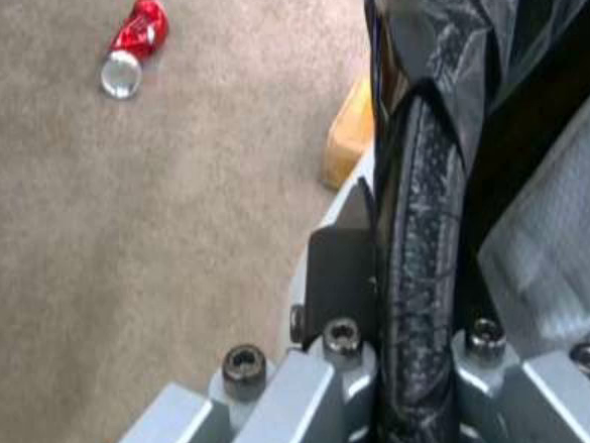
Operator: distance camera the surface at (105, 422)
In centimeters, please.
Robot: The camera is 51.1 cm from the surface at (105, 422).
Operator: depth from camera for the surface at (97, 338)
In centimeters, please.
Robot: 54.5 cm, roughly.
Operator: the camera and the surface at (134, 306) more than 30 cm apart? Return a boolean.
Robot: true
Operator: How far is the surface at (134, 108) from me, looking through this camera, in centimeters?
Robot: Somewhere near 69.2 cm.
